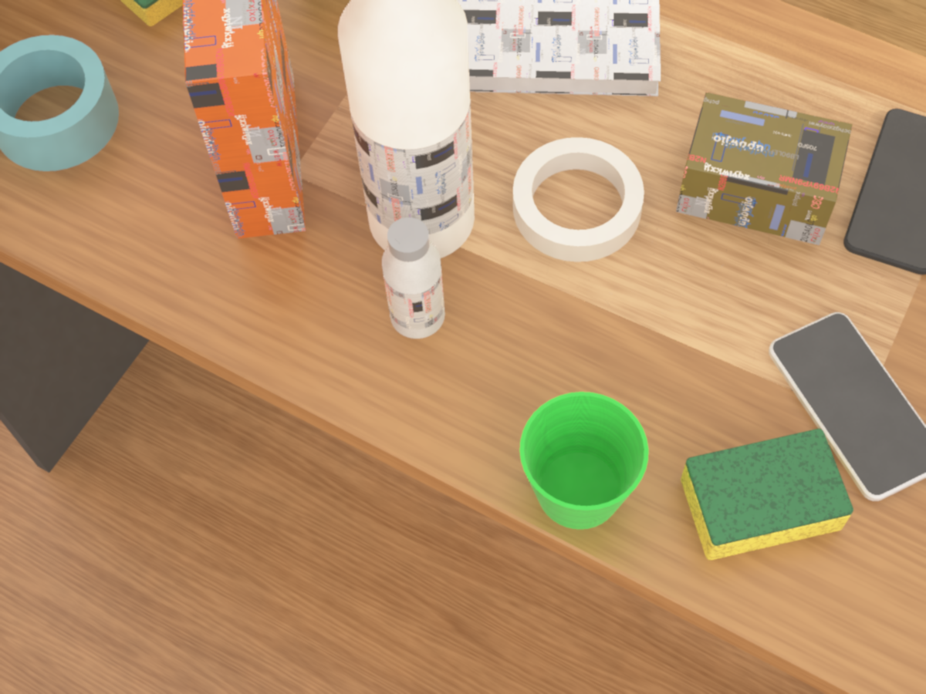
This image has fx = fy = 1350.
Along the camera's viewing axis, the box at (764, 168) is 1054mm out.
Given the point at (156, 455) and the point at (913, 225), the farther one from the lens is the point at (156, 455).
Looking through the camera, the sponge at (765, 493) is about 958mm away.
